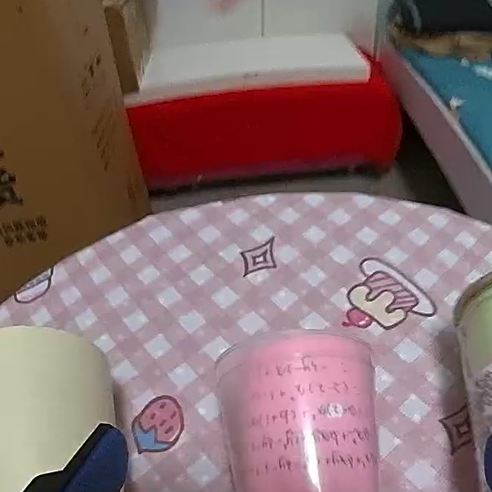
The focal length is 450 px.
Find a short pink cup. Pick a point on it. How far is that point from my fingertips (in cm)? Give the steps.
Where the fingertips would meet: at (306, 420), depth ≈ 13.1 cm
Short pink cup: at (303, 429), depth ≈ 15.6 cm
Forward = object depth - fingertip depth = 15.6 - 13.1 = 2.5 cm
Right of the fingertips ≈ -0.1 cm
Down from the fingertips ≈ 1.0 cm
Distance = √(forward² + right² + down²) = √(2.5² + (-0.1)² + 1.0²) = 2.7 cm
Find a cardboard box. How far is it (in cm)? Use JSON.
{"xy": [6, 126], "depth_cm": 65.7}
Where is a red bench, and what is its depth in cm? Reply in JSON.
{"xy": [262, 118], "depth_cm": 115.7}
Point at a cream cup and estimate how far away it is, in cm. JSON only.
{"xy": [36, 440], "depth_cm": 13.7}
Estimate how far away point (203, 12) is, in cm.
117.5
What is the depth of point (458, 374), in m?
0.233
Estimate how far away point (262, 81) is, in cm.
111.5
